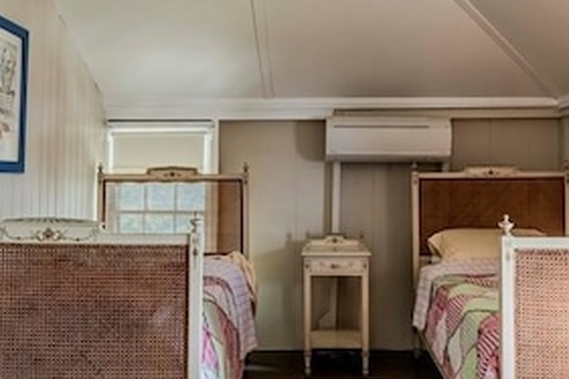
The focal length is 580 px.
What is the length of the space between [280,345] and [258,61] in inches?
79.4

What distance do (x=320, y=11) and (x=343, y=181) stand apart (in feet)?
4.53

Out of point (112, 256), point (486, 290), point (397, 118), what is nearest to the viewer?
point (112, 256)

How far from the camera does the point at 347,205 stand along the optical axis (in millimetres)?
4244

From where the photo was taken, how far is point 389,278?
423 cm

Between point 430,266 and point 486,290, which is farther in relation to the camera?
point 430,266

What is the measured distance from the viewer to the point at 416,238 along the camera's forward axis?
12.9ft

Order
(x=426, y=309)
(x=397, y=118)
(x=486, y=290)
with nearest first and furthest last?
(x=486, y=290)
(x=426, y=309)
(x=397, y=118)

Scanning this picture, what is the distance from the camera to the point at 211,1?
320cm

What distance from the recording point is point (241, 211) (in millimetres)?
3983

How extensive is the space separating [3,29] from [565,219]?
11.5 ft

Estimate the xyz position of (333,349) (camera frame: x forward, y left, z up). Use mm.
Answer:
(3891, -333, -1085)

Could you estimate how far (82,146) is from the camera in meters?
3.78

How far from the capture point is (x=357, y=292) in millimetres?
4181

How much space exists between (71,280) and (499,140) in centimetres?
326

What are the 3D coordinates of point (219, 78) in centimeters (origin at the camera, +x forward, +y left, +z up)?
(390, 43, 74)

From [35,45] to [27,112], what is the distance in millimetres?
374

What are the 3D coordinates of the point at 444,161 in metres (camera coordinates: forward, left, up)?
(4.08, -1.14, 0.20)

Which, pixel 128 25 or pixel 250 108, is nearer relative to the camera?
pixel 128 25

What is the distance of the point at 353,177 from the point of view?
4239 mm

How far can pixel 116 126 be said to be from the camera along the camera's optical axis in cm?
425

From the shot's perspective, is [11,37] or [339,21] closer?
[11,37]

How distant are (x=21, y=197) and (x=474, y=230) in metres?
2.72
